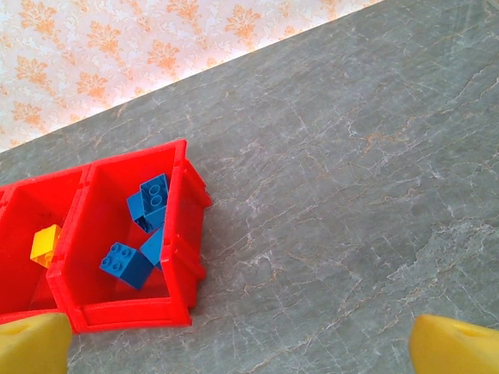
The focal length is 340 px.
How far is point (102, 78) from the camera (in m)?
0.59
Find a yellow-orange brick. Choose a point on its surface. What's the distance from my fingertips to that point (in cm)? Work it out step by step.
Where the fingertips would meet: pixel (241, 330), depth: about 9.3 cm
Yellow-orange brick: pixel (45, 244), depth: about 40.2 cm
Ahead = object depth - fingertip depth = 40.2 - 9.3 = 30.9 cm
Right of the fingertips: about -23.5 cm
Down from the fingertips: about 1.3 cm
Distance = sqrt(ahead^2 + right^2 + down^2) = sqrt(30.9^2 + (-23.5)^2 + 1.3^2) = 38.8 cm
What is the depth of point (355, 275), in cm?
29.7
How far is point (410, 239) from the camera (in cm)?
29.8
